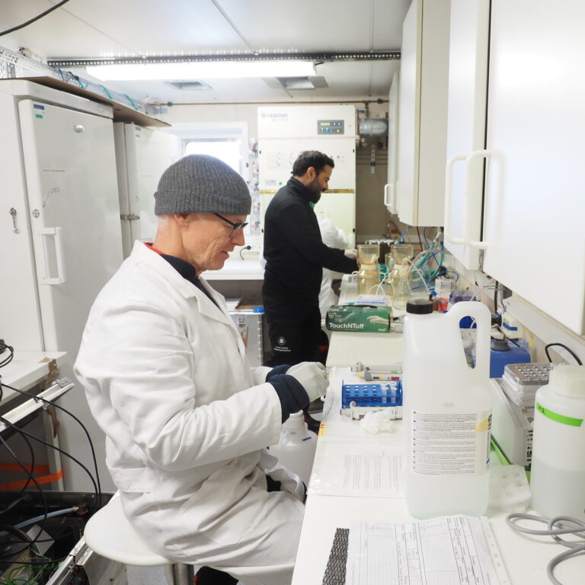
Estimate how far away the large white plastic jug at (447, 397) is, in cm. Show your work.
Edge pixels: (453, 304), (452, 515)
Actual size ~ 36.1 cm
Size in pixels = sqrt((453 - 452)**2 + (515 - 304)**2) = 211 px
Focal length ~ 540 px
Distance = focal length * actual size / size in pixels = 540 * 36.1 / 211 = 92.4 cm
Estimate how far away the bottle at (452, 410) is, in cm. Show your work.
Edge pixels: (454, 304), (454, 515)
Actual size ~ 36.0 cm
Size in pixels = 515 - 304 = 211 px
Distance = focal length * actual size / size in pixels = 540 * 36.0 / 211 = 92.1 cm
